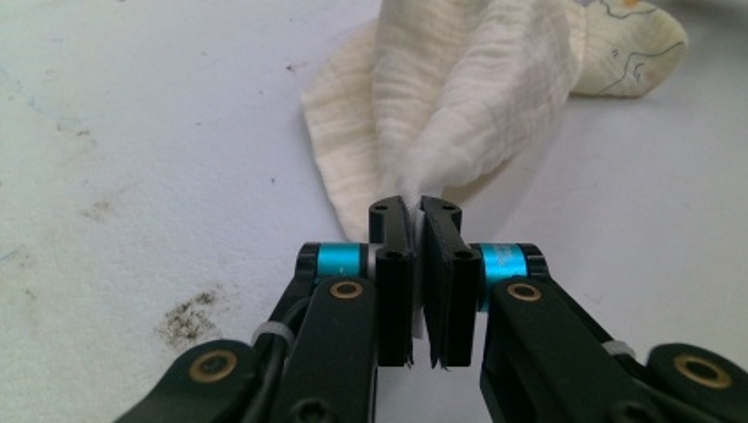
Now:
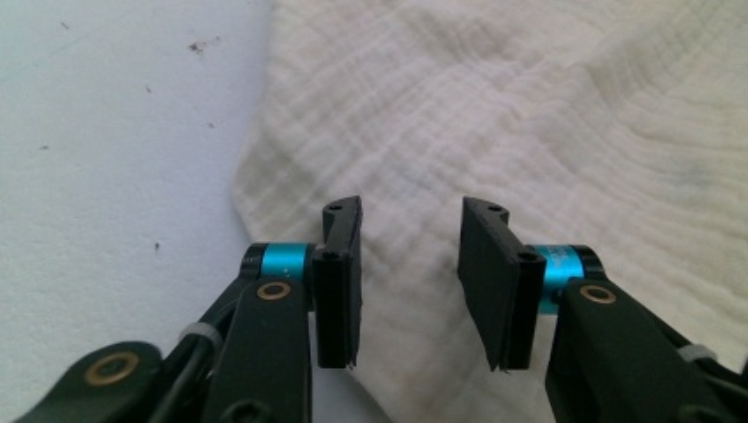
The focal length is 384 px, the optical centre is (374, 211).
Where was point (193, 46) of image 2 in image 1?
[288, 67]
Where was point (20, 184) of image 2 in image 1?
[185, 144]
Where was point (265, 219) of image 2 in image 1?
[342, 169]
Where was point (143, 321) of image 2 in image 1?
[267, 222]
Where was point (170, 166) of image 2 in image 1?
[278, 138]
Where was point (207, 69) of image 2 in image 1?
[299, 82]
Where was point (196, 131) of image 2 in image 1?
[294, 118]
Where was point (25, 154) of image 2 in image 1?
[186, 127]
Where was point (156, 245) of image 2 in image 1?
[272, 182]
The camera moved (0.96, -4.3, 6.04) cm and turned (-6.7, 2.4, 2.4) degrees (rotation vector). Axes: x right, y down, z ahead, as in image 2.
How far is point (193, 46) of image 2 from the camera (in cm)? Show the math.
In image 1: (288, 67)
Lens distortion: small
Corrected for the turn = (288, 67) rotated by (6.7, -2.4, -2.4) degrees = (259, 16)
Disparity in x = 259 − 193 = 66 px
Pixels from centre = 259 − 374 = -115 px
Depth = (focal length × move right − pixels from centre × move ahead) ÷ disparity = (384 × 0.96 − (-115) × 6.04) ÷ 66 = (368.64 − (-694.6)) ÷ 66 = 1063.24 ÷ 66 = 16.1 cm
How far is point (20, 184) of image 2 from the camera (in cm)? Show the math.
In image 1: (185, 144)
Lens distortion: small
Corrected for the turn = (185, 144) rotated by (6.7, -2.4, -2.4) degrees = (155, 103)
Disparity in x = 155 − 20 = 135 px
Pixels from centre = 155 − 374 = -219 px
Depth = (focal length × move right − pixels from centre × move ahead) ÷ disparity = (384 × 0.96 − (-219) × 6.04) ÷ 135 = (368.64 − (-1322.76)) ÷ 135 = 1691.4 ÷ 135 = 12.5 cm
